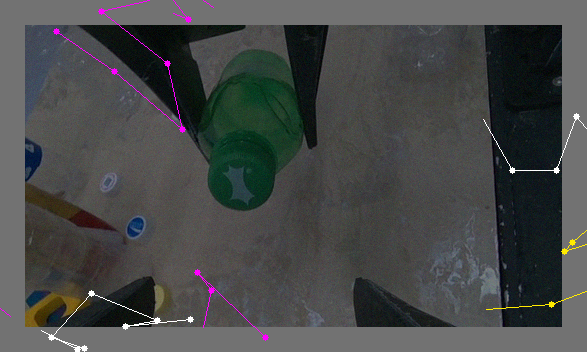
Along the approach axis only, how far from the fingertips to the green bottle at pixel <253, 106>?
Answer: About 87 mm along the axis.
